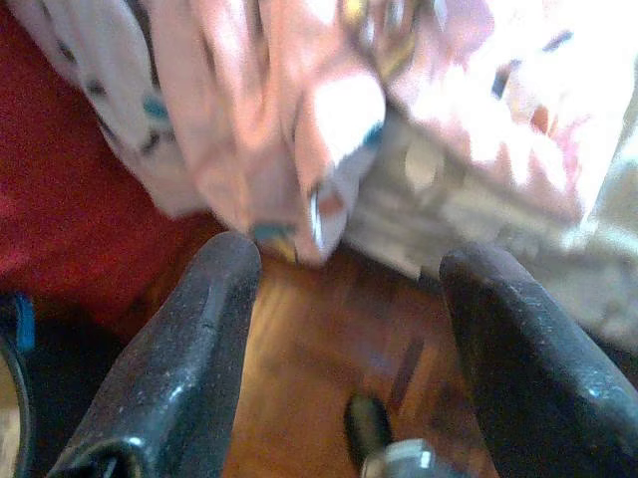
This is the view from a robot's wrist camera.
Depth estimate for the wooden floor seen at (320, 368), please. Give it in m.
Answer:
0.680 metres.
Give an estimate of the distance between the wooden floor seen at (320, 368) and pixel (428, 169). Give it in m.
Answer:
0.466 metres.
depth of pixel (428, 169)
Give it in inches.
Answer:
12.1 inches.
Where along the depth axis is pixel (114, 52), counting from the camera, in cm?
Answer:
32.7 centimetres.
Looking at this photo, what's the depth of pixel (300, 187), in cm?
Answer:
27.8 centimetres.
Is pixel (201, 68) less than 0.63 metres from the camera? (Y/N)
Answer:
Y.
